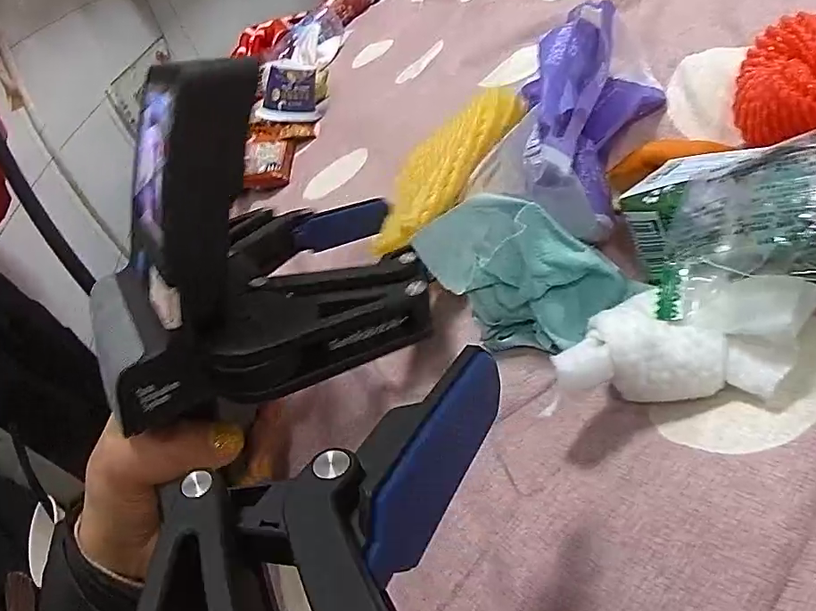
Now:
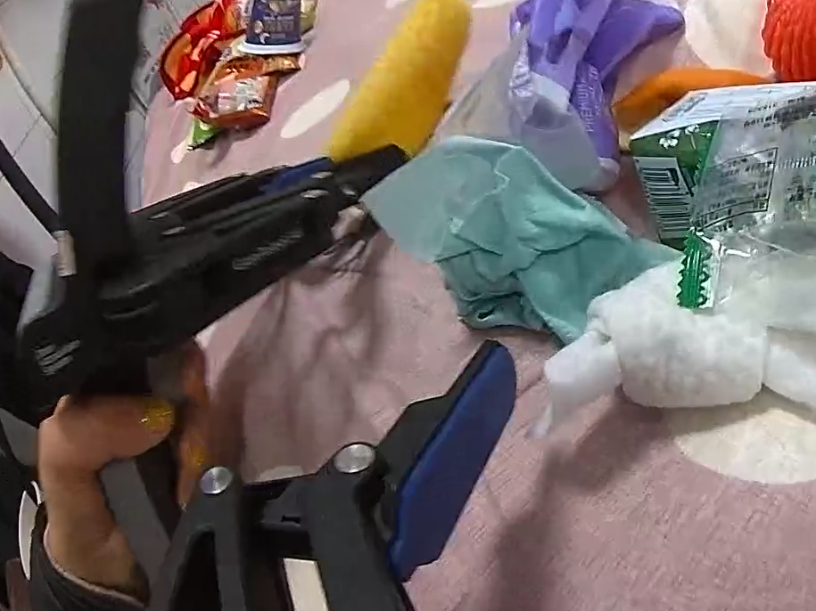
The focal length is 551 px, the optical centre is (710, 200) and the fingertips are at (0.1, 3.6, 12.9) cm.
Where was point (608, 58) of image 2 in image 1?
[602, 133]
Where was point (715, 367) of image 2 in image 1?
[685, 364]
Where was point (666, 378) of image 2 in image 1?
[648, 373]
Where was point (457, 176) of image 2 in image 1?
[482, 225]
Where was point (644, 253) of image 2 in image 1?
[632, 288]
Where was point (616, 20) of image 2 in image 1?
[608, 100]
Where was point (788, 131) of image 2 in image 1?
[738, 184]
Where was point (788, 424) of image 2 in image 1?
[746, 411]
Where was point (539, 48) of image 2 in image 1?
[548, 125]
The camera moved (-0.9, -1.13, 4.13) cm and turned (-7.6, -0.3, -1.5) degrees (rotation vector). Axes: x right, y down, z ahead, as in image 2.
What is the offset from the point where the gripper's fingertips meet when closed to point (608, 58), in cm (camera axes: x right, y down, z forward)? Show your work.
Same point in image 1: (602, 133)
Lens distortion: small
Corrected for the turn = (602, 133) rotated by (7.6, 0.3, 1.5) degrees = (605, 54)
Disparity in y = 54 − 58 = -4 px, too small to triangulate
Depth by eye ≈ 21.6 cm
Right of the camera ≈ -4.1 cm
Down from the camera ≈ -5.8 cm
From the fingertips = (right, down, depth) − fingertips = (-4.1, -5.8, 21.6) − (0.1, 3.6, 12.9) = (-4.2, -9.4, 8.7) cm
Would closing now pinch that exact spot? no
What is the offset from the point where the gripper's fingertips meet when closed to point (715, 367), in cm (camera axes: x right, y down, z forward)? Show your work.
Same point in image 1: (685, 364)
Lens distortion: small
Corrected for the turn = (685, 364) rotated by (7.6, 0.3, 1.5) degrees = (685, 286)
Disparity in y = 286 − 367 = -81 px
Pixels from centre = 286 − 200 = 86 px
Depth = (focal length × move down − pixels from centre × move ahead) / disparity = (551 × (-1.13) − 86 × 4.13) / (-81) = (-622.63 − 355.18) / (-81) = -977.81 / (-81) = 12.1 cm
Right of the camera = (x − centre x) × depth / focal length = (715 − 710) × 12.1 / 551 = 0.1 cm
Down from the camera = (y − centre y) × depth / focal length = (367 − 200) × 12.1 / 551 = 3.7 cm
From the fingertips = (right, down, depth) − fingertips = (0.1, 3.7, 12.1) − (0.1, 3.6, 12.9) = (0.0, 0.1, -0.8) cm
Would closing now pinch that exact spot? yes
